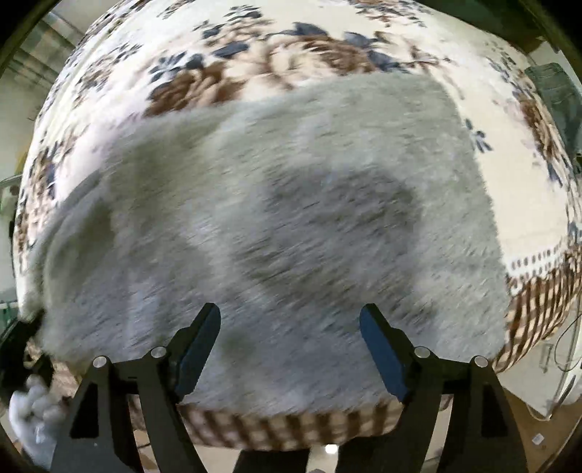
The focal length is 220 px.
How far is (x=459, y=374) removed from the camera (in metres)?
0.056

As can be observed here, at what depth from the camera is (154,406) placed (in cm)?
4.5

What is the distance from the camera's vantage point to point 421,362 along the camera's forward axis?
0.064m

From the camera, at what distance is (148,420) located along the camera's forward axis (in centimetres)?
4.0

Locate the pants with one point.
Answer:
(273,218)

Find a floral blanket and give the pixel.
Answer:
(254,54)

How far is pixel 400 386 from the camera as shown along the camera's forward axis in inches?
2.43
